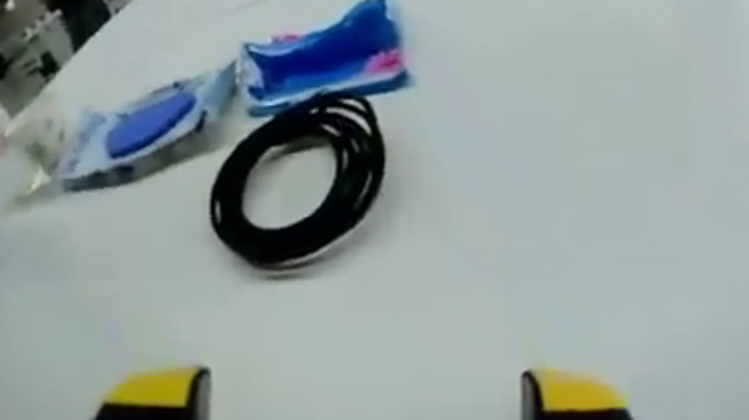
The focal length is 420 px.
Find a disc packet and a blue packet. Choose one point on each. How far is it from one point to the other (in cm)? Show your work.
Disc packet: at (146, 134), depth ≈ 32.9 cm
Blue packet: at (325, 52), depth ≈ 31.3 cm
Offset in the image plane ≈ 17.0 cm
Depth offset = 32.9 - 31.3 = 1.6 cm
Distance = sqrt(offset in the image plane^2 + depth offset^2) = sqrt(17.0^2 + 1.6^2) = 17.1 cm
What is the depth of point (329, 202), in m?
0.22
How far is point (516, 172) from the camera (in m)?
0.20
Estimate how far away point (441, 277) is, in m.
0.18
